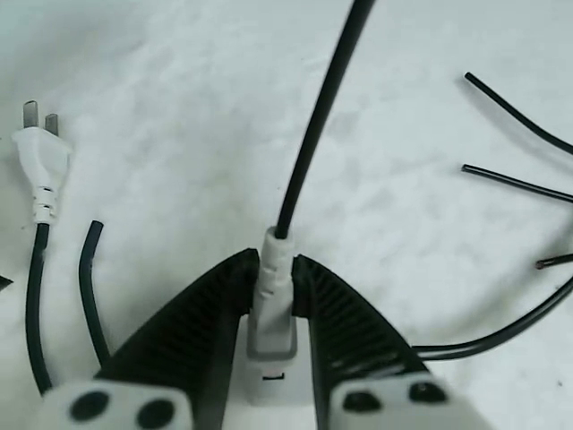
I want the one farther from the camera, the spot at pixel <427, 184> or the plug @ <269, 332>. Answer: The spot at pixel <427, 184>
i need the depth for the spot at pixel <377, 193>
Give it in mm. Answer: ~172 mm
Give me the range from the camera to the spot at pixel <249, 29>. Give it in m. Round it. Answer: ~0.21 m
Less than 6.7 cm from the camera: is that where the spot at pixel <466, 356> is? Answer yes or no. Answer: No
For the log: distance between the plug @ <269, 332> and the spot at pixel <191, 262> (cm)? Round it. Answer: ~5 cm
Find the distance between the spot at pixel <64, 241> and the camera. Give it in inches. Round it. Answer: ~6 in
